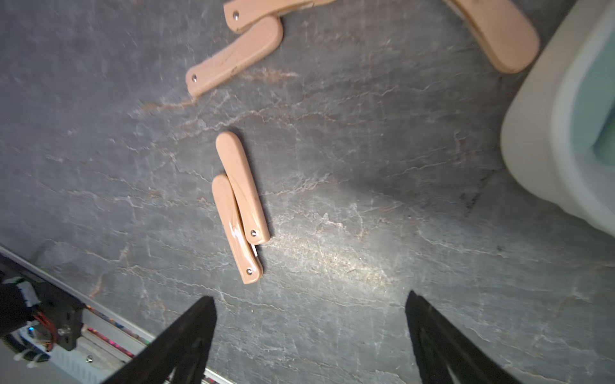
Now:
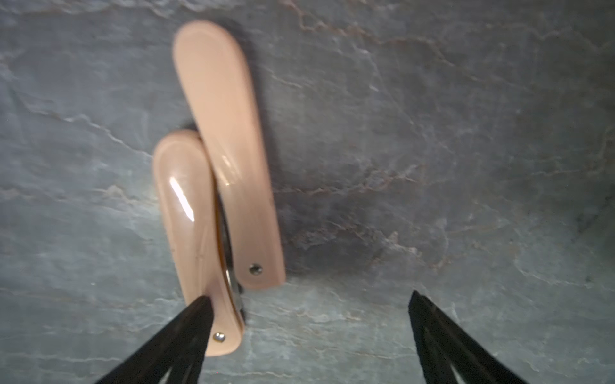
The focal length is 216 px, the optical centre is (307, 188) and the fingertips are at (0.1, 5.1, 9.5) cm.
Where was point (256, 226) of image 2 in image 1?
[251, 211]
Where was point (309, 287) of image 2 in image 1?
[284, 248]
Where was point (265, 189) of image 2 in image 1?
[252, 193]
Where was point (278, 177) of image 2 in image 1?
[262, 187]
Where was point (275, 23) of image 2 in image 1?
[253, 122]
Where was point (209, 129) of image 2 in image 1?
[229, 172]
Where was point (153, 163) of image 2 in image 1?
[212, 188]
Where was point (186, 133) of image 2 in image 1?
[222, 175]
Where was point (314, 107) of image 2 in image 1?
[273, 153]
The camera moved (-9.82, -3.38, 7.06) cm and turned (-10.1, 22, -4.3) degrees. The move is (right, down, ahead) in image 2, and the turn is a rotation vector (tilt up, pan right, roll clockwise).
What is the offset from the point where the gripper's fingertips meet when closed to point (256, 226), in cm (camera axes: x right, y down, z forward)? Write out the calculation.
In image 1: (251, 211)
Lens distortion: small
Corrected for the turn = (251, 211) rotated by (10.1, -22, 4.3) degrees = (147, 164)
Shift in x = 147 − 256 = -109 px
Pixels from centre = 147 − 307 = -160 px
Depth = (focal length × move right − pixels from centre × move ahead) / shift = (216 × (-9.82) − (-160) × 7.06) / (-109) = (-2121.12 − (-1129.6)) / (-109) = -991.52 / (-109) = 9.1 cm
Right of the camera = (x − centre x) × depth / focal length = (256 − 307) × 9.1 / 216 = -2.1 cm
Down from the camera = (y − centre y) × depth / focal length = (226 − 188) × 9.1 / 216 = 1.6 cm
Offset = (right, down, depth) − fingertips = (-2.1, 1.6, 9.1) − (0.1, 5.1, 9.5) = (-2.2, -3.5, -0.4) cm
Between the fingers? no
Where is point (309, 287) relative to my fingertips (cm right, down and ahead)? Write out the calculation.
In image 1: (284, 248)
Lens distortion: small
Corrected for the turn = (284, 248) rotated by (10.1, -22, 4.3) degrees = (190, 208)
Shift in x = 190 − 309 = -119 px
Pixels from centre = 190 − 307 = -117 px
Depth = (focal length × move right − pixels from centre × move ahead) / shift = (216 × (-9.82) − (-117) × 7.06) / (-119) = (-2121.12 − (-826.02)) / (-119) = -1295.1 / (-119) = 10.9 cm
Right of the camera ≈ 0.1 cm
Down from the camera ≈ 4.6 cm
Offset = (right, down, depth) − fingertips = (0.1, 4.6, 10.9) − (0.1, 5.1, 9.5) = (0.0, -0.5, 1.4) cm
Between the fingers? maybe
